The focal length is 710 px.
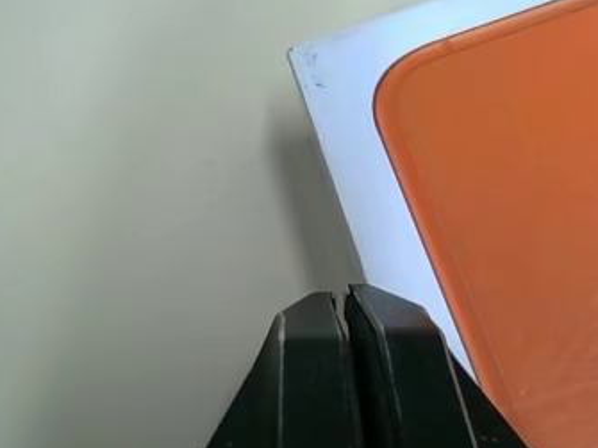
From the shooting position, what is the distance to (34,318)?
0.146m

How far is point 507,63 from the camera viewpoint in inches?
4.78

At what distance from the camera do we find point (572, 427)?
91 mm

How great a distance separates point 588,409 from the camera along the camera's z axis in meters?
0.092

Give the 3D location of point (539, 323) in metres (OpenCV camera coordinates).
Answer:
(0.034, 0.014, 0.099)

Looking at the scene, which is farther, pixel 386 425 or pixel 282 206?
pixel 282 206

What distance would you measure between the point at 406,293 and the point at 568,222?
2.7 centimetres

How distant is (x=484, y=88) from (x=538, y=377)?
0.050 meters

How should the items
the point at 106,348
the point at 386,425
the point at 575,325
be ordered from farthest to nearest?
the point at 106,348, the point at 575,325, the point at 386,425

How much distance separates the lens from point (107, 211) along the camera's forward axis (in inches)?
6.17

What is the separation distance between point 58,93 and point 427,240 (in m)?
0.109

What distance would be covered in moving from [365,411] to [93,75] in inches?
5.26

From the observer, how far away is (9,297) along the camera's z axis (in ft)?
0.489

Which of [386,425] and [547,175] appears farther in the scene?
[547,175]

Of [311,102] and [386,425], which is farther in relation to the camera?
[311,102]

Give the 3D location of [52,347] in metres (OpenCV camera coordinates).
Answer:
(-0.051, 0.025, 0.142)

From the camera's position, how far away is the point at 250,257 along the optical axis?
0.145 metres

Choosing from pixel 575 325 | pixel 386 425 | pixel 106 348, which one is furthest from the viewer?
pixel 106 348

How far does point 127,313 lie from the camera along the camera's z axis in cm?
14.4

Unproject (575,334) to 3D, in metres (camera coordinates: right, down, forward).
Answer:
(0.039, 0.016, 0.097)

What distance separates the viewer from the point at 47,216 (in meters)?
0.158
